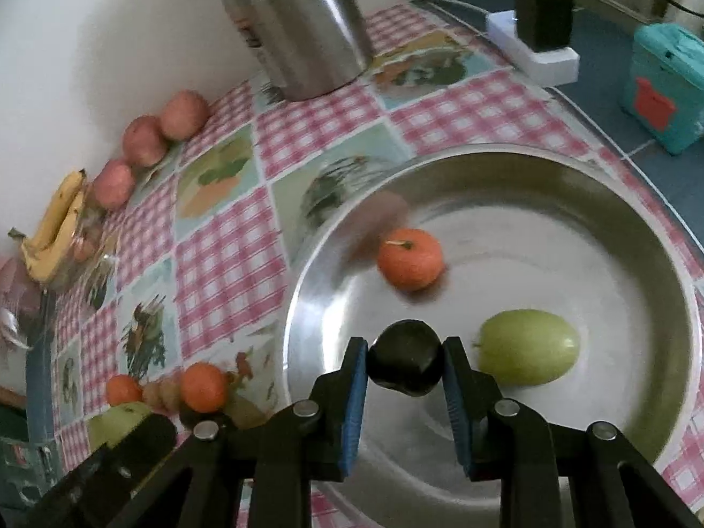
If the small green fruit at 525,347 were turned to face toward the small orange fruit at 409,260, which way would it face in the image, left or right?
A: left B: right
A: left
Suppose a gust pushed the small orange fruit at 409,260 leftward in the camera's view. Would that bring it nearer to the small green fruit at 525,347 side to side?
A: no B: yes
A: no
